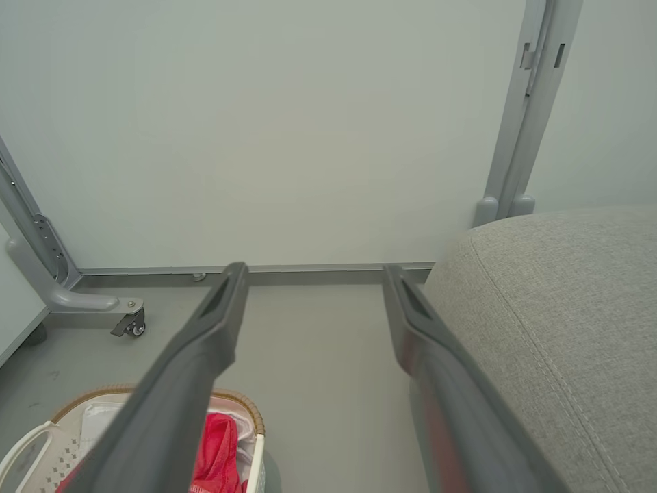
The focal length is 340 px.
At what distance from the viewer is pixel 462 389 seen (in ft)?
0.222

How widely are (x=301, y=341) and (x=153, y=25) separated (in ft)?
2.024

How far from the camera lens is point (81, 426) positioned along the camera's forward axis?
0.428 metres

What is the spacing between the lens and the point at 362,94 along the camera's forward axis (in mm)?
568

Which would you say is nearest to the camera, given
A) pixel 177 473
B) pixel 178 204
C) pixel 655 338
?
pixel 177 473

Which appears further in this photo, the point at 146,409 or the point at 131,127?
the point at 131,127

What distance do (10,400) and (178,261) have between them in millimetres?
415

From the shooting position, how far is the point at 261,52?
0.530 m

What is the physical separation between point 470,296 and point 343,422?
32.7 centimetres

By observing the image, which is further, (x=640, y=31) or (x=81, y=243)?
(x=81, y=243)

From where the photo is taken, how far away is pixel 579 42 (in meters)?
0.526

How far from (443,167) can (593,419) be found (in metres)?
0.495

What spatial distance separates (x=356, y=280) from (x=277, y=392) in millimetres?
339

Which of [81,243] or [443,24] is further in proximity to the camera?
[81,243]

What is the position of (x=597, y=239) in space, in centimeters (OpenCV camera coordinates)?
(26.2, -0.7, 34.1)

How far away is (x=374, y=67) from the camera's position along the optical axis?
546mm

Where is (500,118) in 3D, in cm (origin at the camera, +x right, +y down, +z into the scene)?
(29.6, -22.0, 59.3)

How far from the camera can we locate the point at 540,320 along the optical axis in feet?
0.938

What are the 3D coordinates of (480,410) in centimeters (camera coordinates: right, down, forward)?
(2.8, 3.0, 6.3)

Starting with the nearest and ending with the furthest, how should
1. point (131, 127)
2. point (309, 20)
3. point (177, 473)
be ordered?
point (177, 473) < point (309, 20) < point (131, 127)

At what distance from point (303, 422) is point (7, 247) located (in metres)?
0.637

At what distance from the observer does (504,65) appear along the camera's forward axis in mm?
547

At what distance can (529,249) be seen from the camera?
0.349 m
